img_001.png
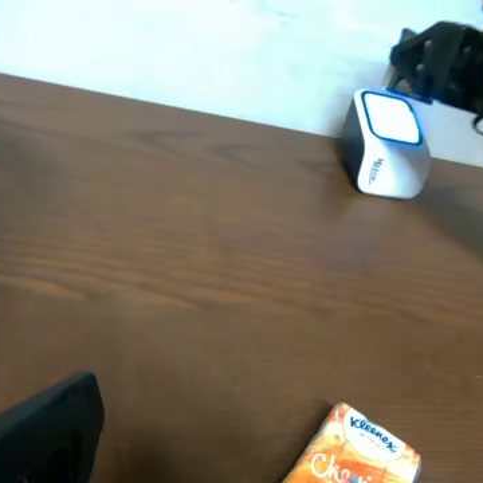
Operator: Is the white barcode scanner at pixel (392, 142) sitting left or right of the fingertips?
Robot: right
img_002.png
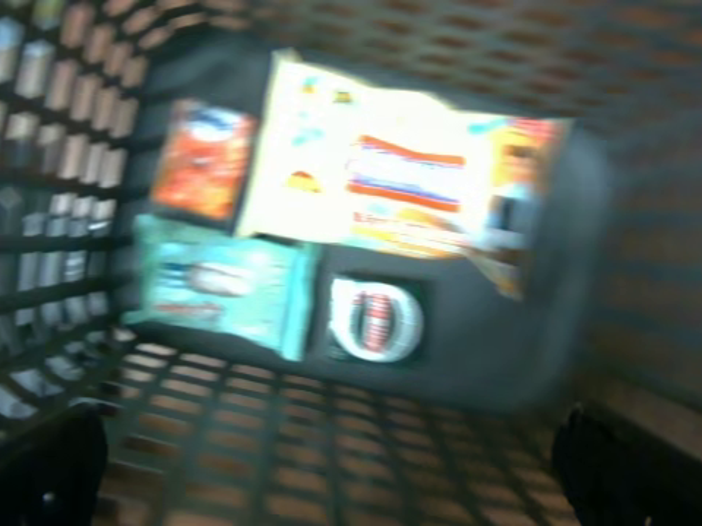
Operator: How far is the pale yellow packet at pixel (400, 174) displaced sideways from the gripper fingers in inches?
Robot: 2.0 to the right
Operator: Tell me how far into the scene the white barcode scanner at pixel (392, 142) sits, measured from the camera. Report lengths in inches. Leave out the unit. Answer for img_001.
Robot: 19.3
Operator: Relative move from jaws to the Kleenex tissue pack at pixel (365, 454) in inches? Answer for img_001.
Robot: 1.2 to the right, 5.1 down, 3.4 forward
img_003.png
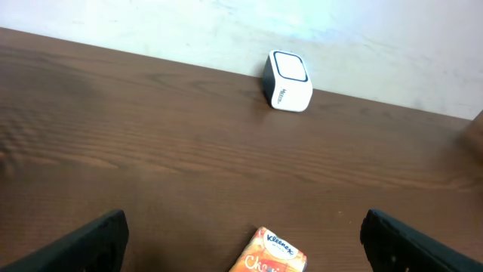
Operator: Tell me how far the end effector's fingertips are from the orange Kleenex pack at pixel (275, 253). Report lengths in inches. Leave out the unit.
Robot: 6.2
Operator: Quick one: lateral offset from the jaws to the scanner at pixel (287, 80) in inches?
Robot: 3.5 to the right
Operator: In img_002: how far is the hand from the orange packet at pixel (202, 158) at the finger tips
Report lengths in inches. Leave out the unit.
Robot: 10.5
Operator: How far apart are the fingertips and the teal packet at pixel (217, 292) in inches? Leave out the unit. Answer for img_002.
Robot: 9.7
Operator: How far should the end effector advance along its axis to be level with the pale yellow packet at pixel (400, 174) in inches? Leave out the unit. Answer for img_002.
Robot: 10.1
